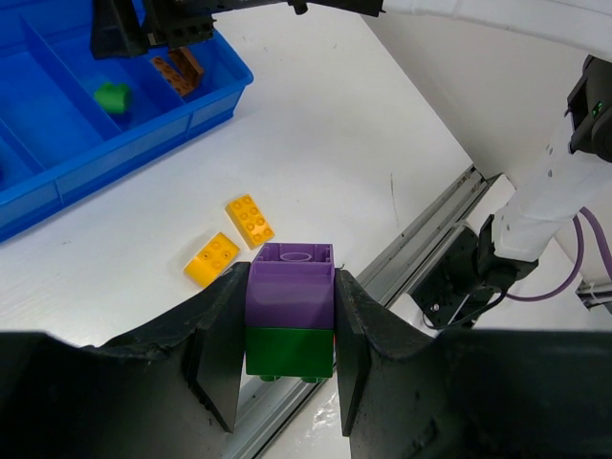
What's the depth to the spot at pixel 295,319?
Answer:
About 13.3 cm.
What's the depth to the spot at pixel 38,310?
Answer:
About 35.9 cm.
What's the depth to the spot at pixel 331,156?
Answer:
About 58.8 cm.
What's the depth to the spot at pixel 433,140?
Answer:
About 71.9 cm.
